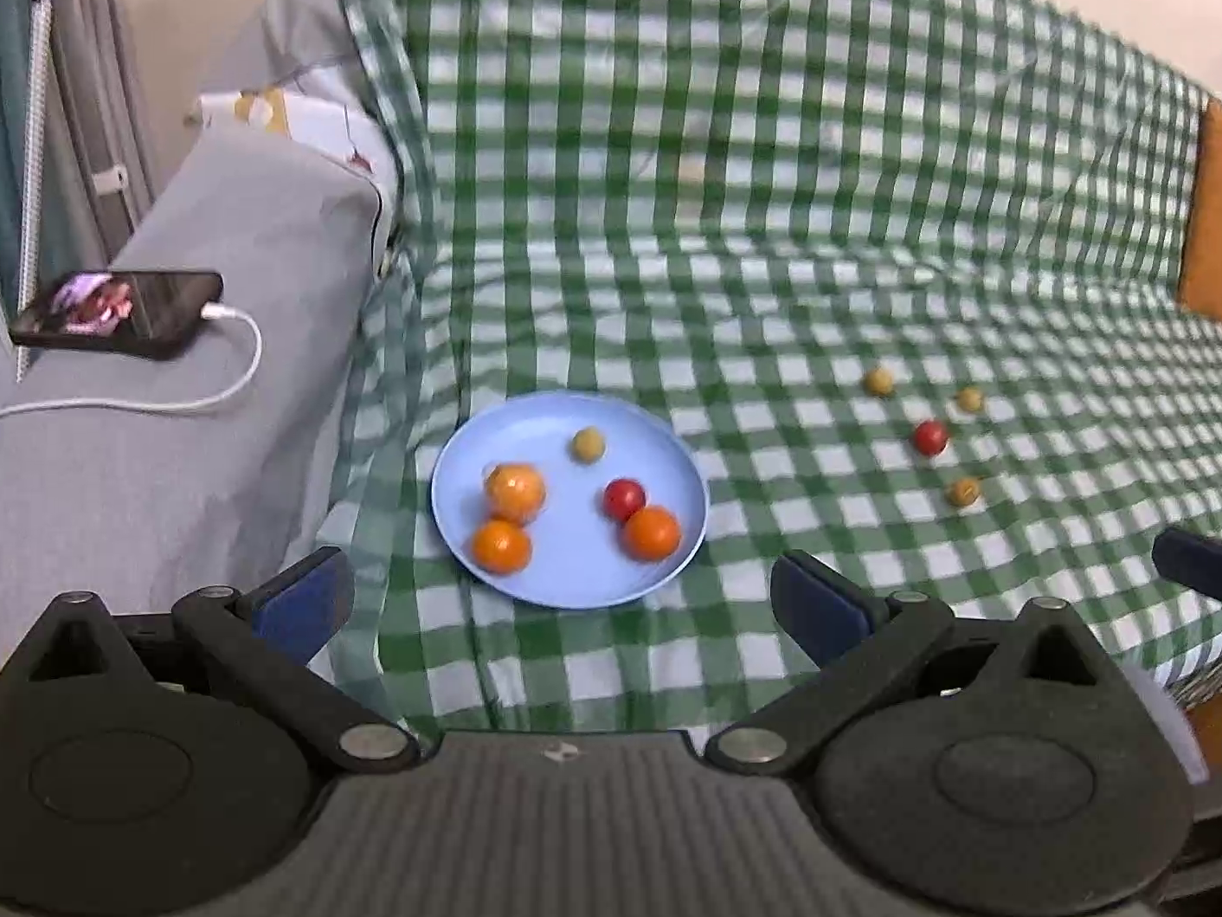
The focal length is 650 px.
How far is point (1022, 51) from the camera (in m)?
0.637
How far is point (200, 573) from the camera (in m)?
0.275
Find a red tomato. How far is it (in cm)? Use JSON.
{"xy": [624, 497], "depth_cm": 44.1}
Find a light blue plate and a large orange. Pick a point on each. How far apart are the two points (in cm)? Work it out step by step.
Light blue plate: at (576, 584), depth ≈ 40.7 cm
Large orange: at (513, 490), depth ≈ 40.3 cm
Difference in the image plane ≈ 7.4 cm
Depth difference = 40.7 − 40.3 = 0.4 cm
Straight-line distance = √(difference in the image plane² + depth difference²) = √(7.4² + 0.4²) = 7.4 cm
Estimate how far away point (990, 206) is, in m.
0.745
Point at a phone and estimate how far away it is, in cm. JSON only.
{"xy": [119, 313], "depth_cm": 32.5}
